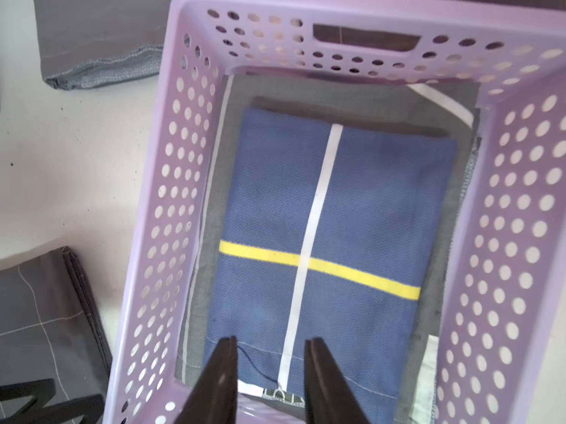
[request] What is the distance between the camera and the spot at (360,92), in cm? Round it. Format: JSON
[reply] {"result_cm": 18}
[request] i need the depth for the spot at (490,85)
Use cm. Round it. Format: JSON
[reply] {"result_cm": 17}
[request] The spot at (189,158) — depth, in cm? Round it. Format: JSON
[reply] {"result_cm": 19}
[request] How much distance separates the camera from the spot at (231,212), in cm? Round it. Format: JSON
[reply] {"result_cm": 20}
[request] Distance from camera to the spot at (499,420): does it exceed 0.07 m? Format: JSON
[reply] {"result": true}
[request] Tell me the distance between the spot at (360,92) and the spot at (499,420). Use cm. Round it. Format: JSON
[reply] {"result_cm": 21}
